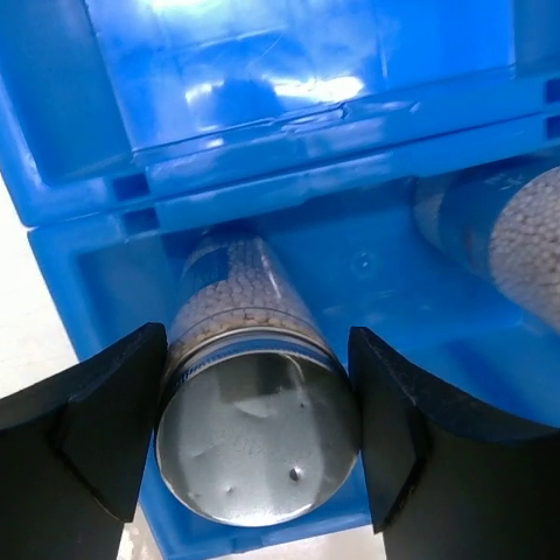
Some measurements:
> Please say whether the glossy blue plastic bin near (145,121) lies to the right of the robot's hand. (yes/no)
No.
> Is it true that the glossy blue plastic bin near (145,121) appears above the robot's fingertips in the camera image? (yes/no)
Yes.
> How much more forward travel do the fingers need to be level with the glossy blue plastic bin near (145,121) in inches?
5.1
